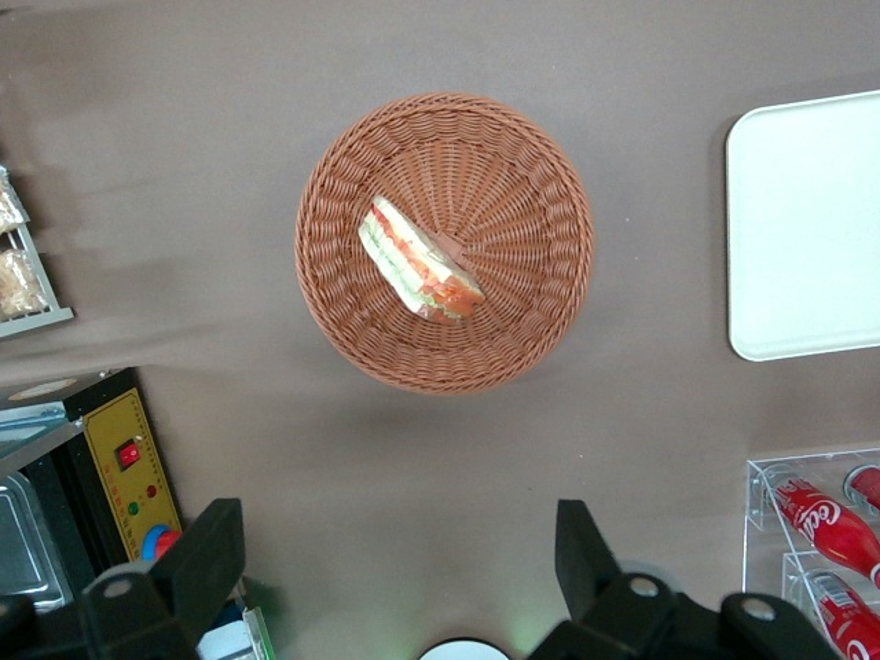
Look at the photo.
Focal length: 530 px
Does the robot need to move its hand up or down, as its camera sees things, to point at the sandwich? up
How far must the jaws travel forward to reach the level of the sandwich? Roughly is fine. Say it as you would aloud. thirty-two centimetres
